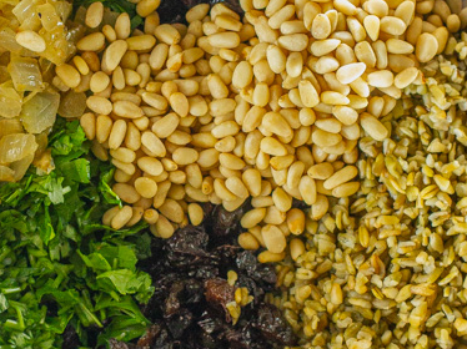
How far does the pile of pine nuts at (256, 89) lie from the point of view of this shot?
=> about 35.0 centimetres
